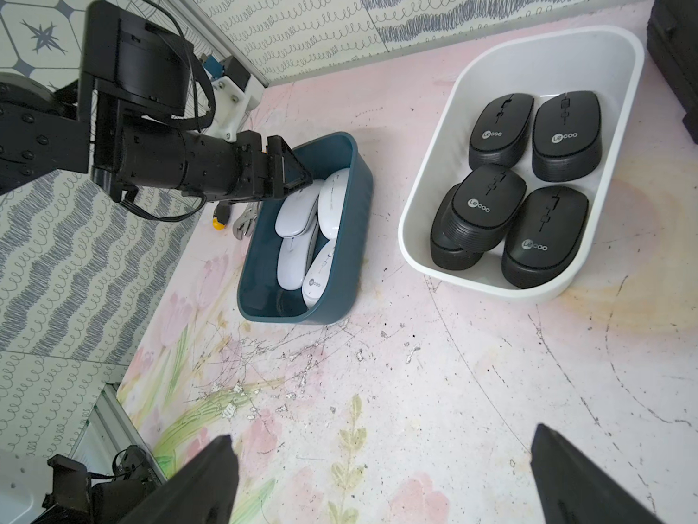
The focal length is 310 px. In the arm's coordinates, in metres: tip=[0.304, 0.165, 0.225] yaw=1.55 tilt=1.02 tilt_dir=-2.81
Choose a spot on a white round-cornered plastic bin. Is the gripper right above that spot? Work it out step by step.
White round-cornered plastic bin: pixel (588, 59)
Going straight down, the gripper lands at: (503, 445)
Error right in the picture: about 0.134 m
Error up in the picture: about 0.304 m
Picture right, in the arm's axes = (cos(yaw), sin(yaw)) = (cos(1.55), sin(1.55)) = (0.021, 1.000)
Picture up, in the arm's axes = (-sin(yaw), cos(yaw)) = (-1.000, 0.021)
Move = error right * picture right + error up * picture up = 0.134 * (0.021, 1.000) + 0.304 * (-1.000, 0.021) = (-0.301, 0.140) m
New position = tip + move = (0.304, 0.165) + (-0.301, 0.140) = (0.003, 0.305) m
Distance to move = sqrt((-0.301)^2 + 0.140^2) = 0.332 m
Lined up (within 0.02 m)? 0.332 >= 0.02, so no
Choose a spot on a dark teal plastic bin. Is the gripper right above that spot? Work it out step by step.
Dark teal plastic bin: pixel (267, 304)
Going straight down, the gripper lands at: (503, 445)
Error right in the picture: about -0.287 m
Error up in the picture: about 0.158 m
Picture right, in the arm's axes = (cos(yaw), sin(yaw)) = (cos(1.55), sin(1.55)) = (0.021, 1.000)
Picture up, in the arm's axes = (-sin(yaw), cos(yaw)) = (-1.000, 0.021)
Move = error right * picture right + error up * picture up = -0.287 * (0.021, 1.000) + 0.158 * (-1.000, 0.021) = (-0.164, -0.284) m
New position = tip + move = (0.304, 0.165) + (-0.164, -0.284) = (0.140, -0.119) m
Distance to move = sqrt((-0.164)^2 + (-0.284)^2) = 0.328 m
Lined up (within 0.02 m)? 0.328 >= 0.02, so no
